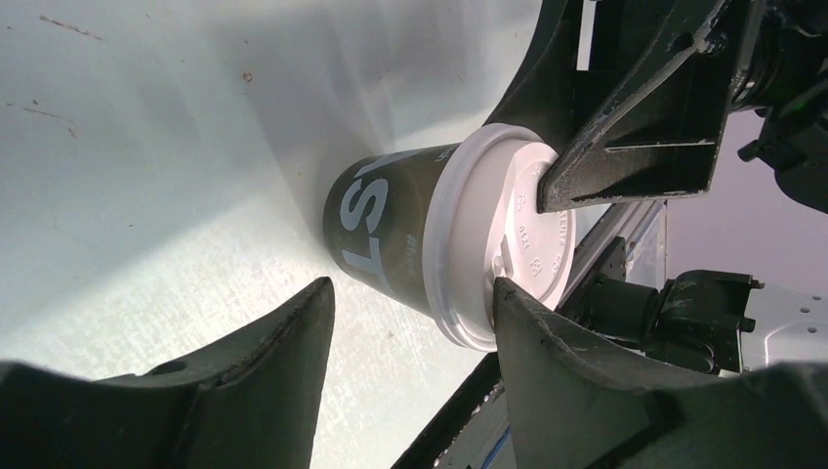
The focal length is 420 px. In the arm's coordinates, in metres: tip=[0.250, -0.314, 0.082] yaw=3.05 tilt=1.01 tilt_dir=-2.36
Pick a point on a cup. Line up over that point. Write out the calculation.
Cup: at (435, 227)
Spot straight below the gripper: (411, 286)
Offset right in the picture ≈ 0.003 m
Offset up in the picture ≈ 0.021 m
Picture right, in the arm's axes = (cos(yaw), sin(yaw)) = (cos(3.05), sin(3.05)) = (-0.996, 0.091)
Picture up, in the arm's axes = (-sin(yaw), cos(yaw)) = (-0.091, -0.996)
Move = offset right × picture right + offset up × picture up = 0.003 × (-0.996, 0.091) + 0.021 × (-0.091, -0.996) = (-0.005, -0.021) m
Target = tip + move = (0.250, -0.314) + (-0.005, -0.021) = (0.245, -0.335) m
Length of the move = √((-0.005)² + (-0.021)²) = 0.022 m
Lined up already (within 0.02 m)? 0.022 ≥ 0.02, so no
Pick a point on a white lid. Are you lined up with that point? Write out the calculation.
White lid: at (490, 239)
Spot straight below the gripper: (411, 286)
Offset right in the picture ≈ 0.010 m
Offset up in the picture ≈ 0.018 m
Picture right, in the arm's axes = (cos(yaw), sin(yaw)) = (cos(3.05), sin(3.05)) = (-0.996, 0.091)
Picture up, in the arm's axes = (-sin(yaw), cos(yaw)) = (-0.091, -0.996)
Move = offset right × picture right + offset up × picture up = 0.010 × (-0.996, 0.091) + 0.018 × (-0.091, -0.996) = (-0.012, -0.017) m
Target = tip + move = (0.250, -0.314) + (-0.012, -0.017) = (0.238, -0.331) m
Length of the move = √((-0.012)² + (-0.017)²) = 0.021 m
Lined up (within 0.02 m)? 0.021 ≥ 0.02, so no
